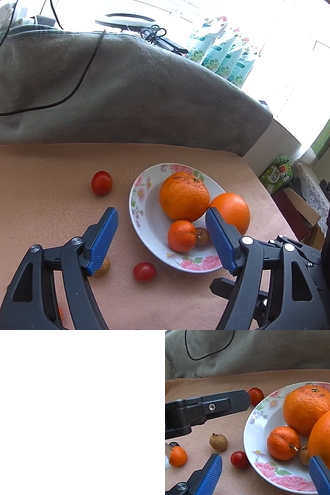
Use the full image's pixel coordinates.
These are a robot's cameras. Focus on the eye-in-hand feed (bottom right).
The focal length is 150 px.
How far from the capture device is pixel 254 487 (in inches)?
6.59

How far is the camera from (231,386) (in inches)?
14.20

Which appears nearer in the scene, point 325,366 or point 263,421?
point 263,421

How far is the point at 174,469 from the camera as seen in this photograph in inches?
9.16

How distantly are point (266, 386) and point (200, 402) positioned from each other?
0.22 meters

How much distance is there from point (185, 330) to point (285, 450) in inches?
14.17

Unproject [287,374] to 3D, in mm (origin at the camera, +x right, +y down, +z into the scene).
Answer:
(84, -81, 301)

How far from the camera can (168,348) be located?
423 millimetres

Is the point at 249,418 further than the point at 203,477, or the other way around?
the point at 249,418

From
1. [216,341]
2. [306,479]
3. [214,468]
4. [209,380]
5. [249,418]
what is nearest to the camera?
[214,468]

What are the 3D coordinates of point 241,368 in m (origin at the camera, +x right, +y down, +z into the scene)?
(-0.015, -0.103, 0.336)

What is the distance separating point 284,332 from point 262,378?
0.12 metres

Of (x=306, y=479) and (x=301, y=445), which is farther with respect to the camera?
(x=301, y=445)

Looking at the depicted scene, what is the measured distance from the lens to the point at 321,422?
12.7cm

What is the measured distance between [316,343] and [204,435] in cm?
26.9

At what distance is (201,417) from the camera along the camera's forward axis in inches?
3.93

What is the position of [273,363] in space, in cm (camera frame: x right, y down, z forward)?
(5.2, -10.2, 29.7)

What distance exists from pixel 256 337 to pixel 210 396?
0.21 metres

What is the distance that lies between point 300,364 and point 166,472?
1.102 ft

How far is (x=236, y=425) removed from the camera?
0.858ft

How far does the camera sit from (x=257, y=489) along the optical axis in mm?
165

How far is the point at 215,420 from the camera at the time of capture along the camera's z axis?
292mm

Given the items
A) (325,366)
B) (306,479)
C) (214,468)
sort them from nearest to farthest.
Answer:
(214,468) → (306,479) → (325,366)
